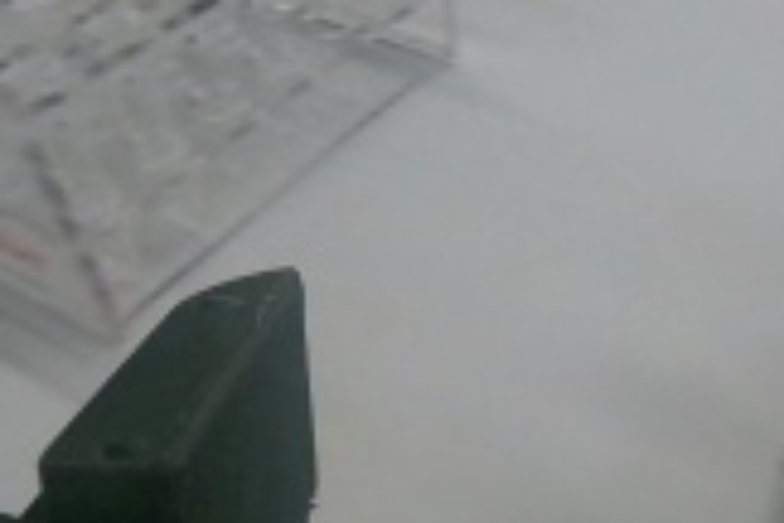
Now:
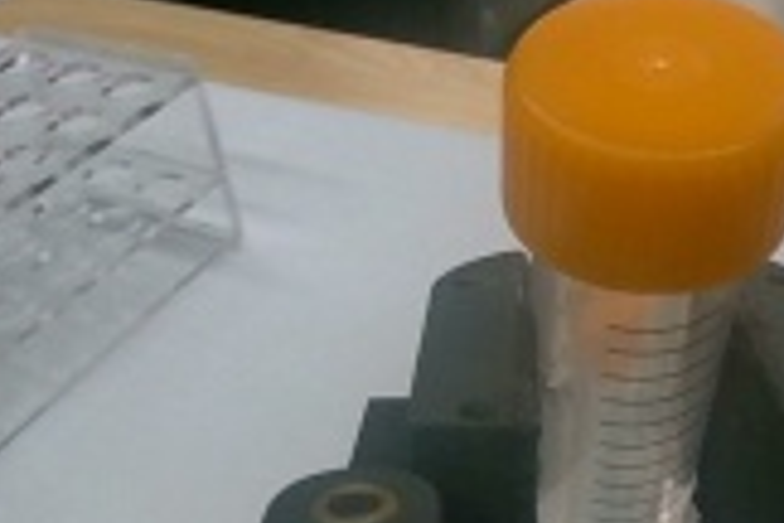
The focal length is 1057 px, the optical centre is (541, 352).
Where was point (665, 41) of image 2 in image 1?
moved
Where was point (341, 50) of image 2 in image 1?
out of view
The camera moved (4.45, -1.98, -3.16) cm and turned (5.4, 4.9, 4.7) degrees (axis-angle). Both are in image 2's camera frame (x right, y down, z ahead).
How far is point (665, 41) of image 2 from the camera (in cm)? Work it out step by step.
Match in image 1: it moved, so can't triangulate
Estimated depth ≈ 6.3 cm
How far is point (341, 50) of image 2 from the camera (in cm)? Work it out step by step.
Match in image 1: out of view, so can't triangulate
Estimated depth ≈ 55.9 cm
